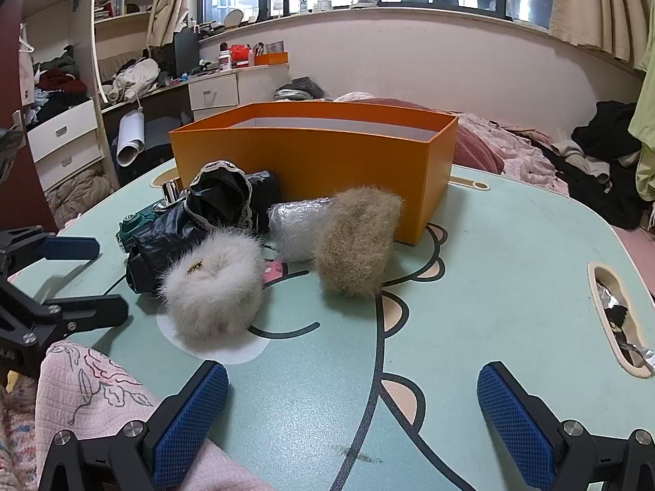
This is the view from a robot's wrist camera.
| camera-to-orange box seen at (322,149) distance | 0.169 m |
| breadth of the tan furry ball seen at (354,247) | 0.034 m |
| distance from camera to the tan furry ball seen at (354,247) | 0.134 m |
